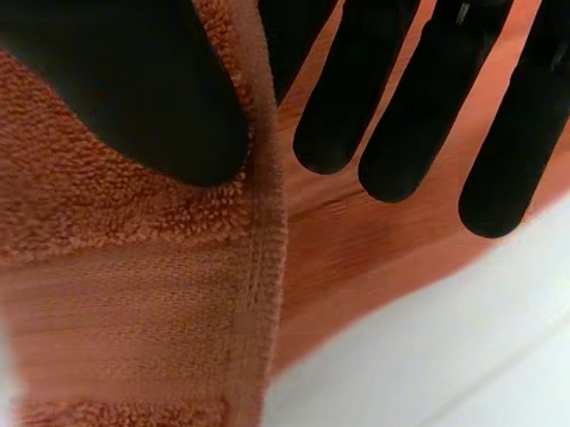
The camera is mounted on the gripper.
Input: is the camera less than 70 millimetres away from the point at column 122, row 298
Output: No.
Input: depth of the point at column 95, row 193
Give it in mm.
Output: 153 millimetres.
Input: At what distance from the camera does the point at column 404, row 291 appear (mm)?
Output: 215 millimetres.
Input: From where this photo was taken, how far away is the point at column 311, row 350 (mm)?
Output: 206 millimetres.
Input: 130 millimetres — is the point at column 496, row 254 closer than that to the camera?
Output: No.
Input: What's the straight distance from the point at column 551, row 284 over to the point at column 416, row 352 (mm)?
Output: 72 millimetres.
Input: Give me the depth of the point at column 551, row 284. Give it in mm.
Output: 237 millimetres.
